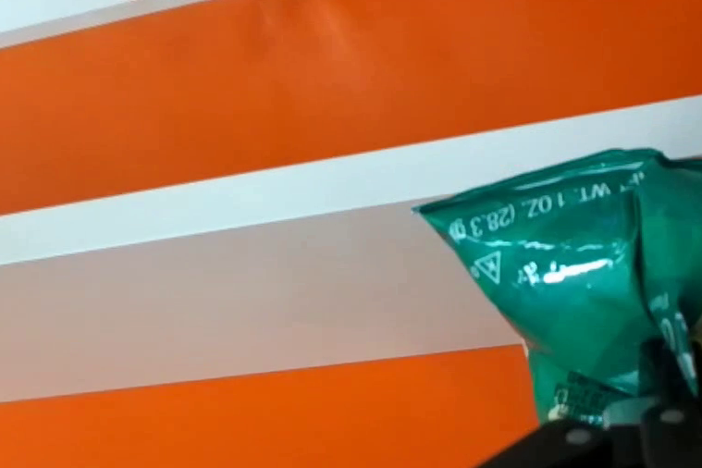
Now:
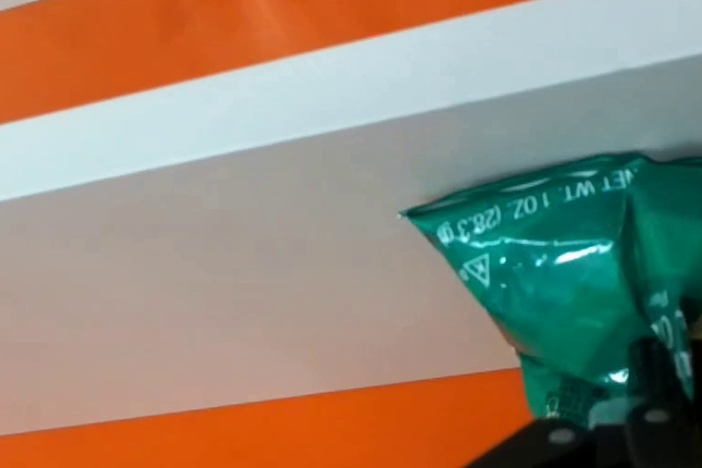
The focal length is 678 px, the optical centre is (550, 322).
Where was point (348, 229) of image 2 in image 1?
hidden
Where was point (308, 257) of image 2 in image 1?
[432, 261]
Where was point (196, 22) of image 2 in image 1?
[278, 46]
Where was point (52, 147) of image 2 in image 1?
[285, 191]
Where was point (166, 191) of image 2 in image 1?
[357, 221]
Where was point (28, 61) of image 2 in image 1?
[130, 74]
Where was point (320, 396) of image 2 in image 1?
[405, 360]
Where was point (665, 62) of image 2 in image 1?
[682, 155]
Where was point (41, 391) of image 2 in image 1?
[198, 352]
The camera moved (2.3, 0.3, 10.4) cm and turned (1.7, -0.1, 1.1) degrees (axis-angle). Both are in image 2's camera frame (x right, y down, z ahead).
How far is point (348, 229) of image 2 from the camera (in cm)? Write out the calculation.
Match in image 1: hidden, so can't triangulate
Depth by eye ~ 21.1 cm
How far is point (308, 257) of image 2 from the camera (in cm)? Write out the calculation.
Match in image 1: (432, 261)
Lens distortion: small
With the camera's turn undone = (432, 261) rotated by (-1.7, 0.1, -1.1) degrees = (433, 284)
Shift in x = 433 - 308 = 125 px
Pixels from centre = 433 - 550 = -117 px
Depth = (focal length * move right - pixels from centre * move ahead) / shift = (678 * 2.3 - (-117) * 10.4) / 125 = (1559.4 - (-1216.8)) / 125 = 2776.2 / 125 = 22.2 cm
